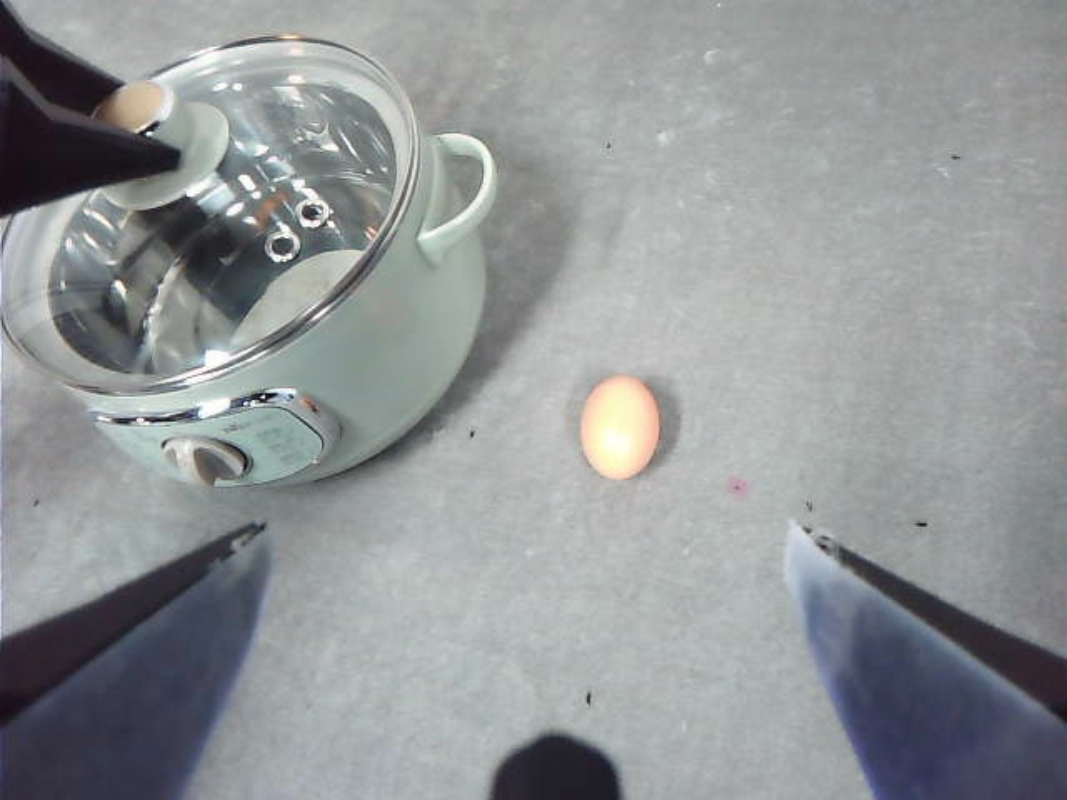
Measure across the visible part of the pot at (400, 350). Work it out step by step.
Real size ≈ 22.3 cm
Edges: (106, 433), (415, 117)
Size in the image = sqrt((415 - 106)^2 + (433 - 117)^2) = 442 px
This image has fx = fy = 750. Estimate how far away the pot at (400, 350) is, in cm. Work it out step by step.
Depth = focal length * real size / size in the image = 750 * 22.3 / 442 = 37.8 cm
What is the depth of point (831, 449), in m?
0.402
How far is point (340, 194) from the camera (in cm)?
48.2
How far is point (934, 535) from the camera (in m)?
0.371
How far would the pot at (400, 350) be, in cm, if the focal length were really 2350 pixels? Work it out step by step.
Depth = focal length * real size / size in the image = 2350 * 22.3 / 442 = 118.6 cm
